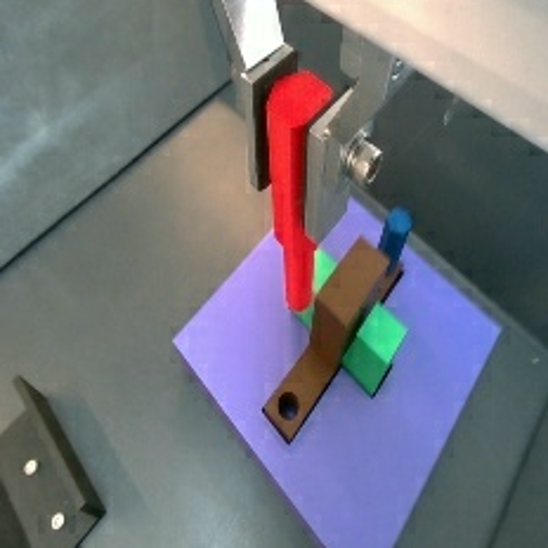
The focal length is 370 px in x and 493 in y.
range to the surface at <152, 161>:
0.523 metres
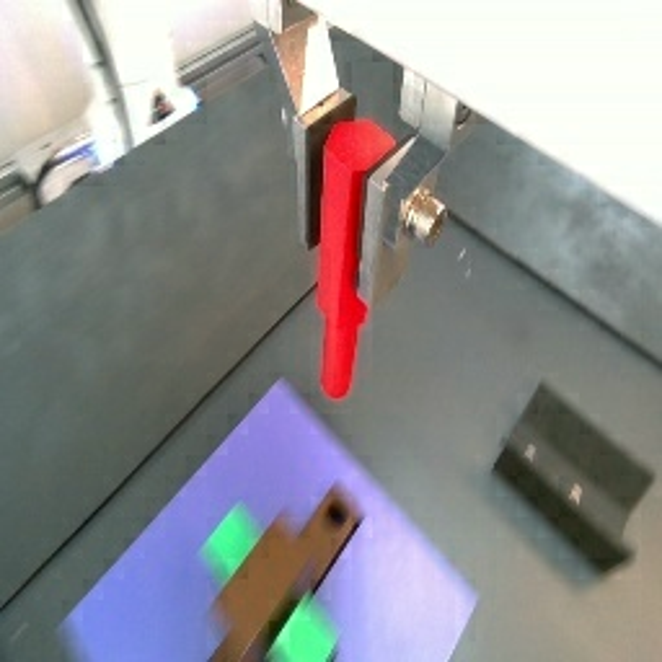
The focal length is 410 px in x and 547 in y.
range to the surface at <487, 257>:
0.579 metres
